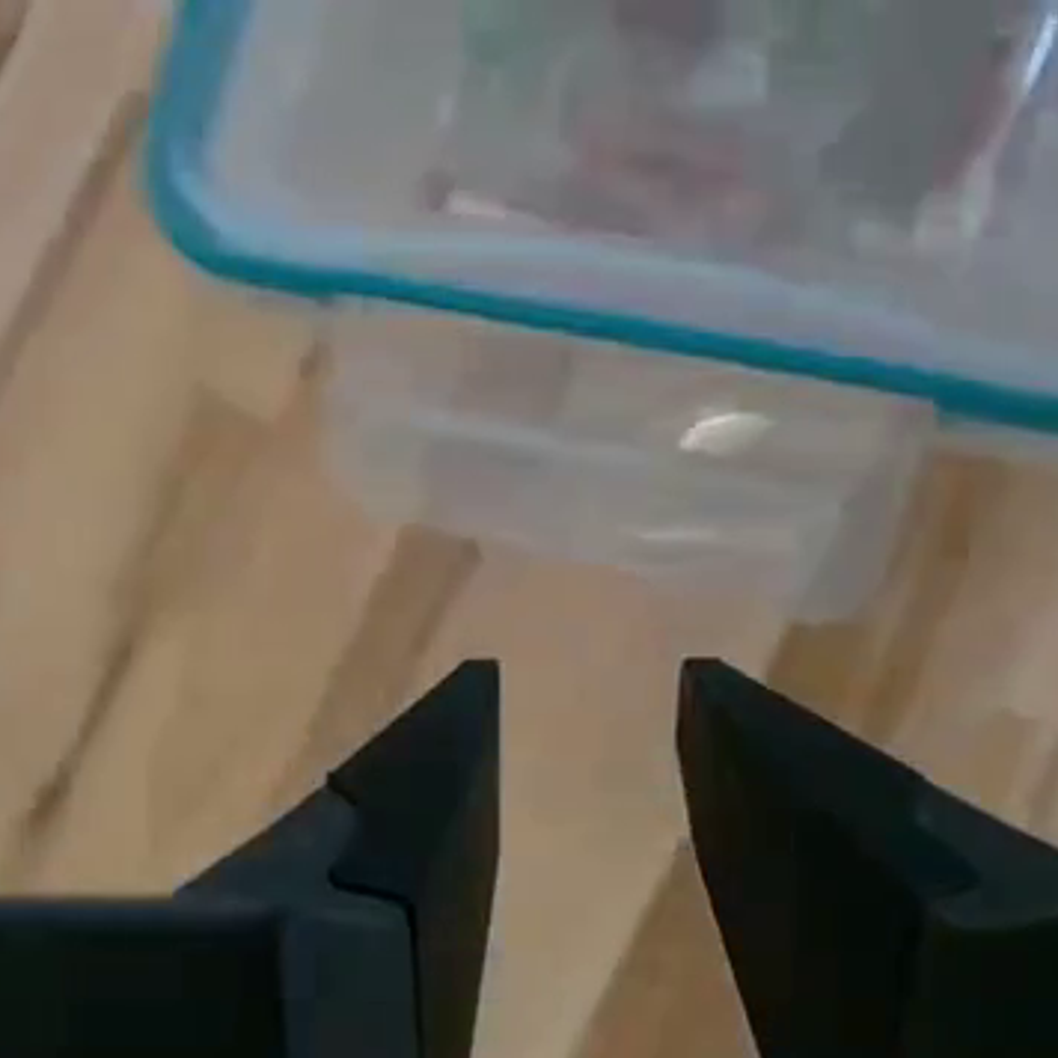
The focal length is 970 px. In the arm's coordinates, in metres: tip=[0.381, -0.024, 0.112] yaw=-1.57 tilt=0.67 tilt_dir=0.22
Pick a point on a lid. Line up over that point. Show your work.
Lid: pixel (991, 206)
Going straight down, the gripper lands at: (642, 771)
Offset right in the picture ≈ 0.081 m
Offset up in the picture ≈ 0.119 m
Picture right, in the arm's axes = (cos(yaw), sin(yaw)) = (cos(-1.57), sin(-1.57)) = (0.001, -1.000)
Picture up, in the arm's axes = (-sin(yaw), cos(yaw)) = (1.000, 0.001)
Move = offset right * picture right + offset up * picture up = 0.081 * (0.001, -1.000) + 0.119 * (1.000, 0.001) = (0.119, -0.081) m
Goal = tip + move = (0.381, -0.024) + (0.119, -0.081) = (0.500, -0.105) m
Distance to move = sqrt(0.119^2 + (-0.081)^2) = 0.144 m
Lined up already (within 0.02 m)? 0.144 >= 0.02, so no
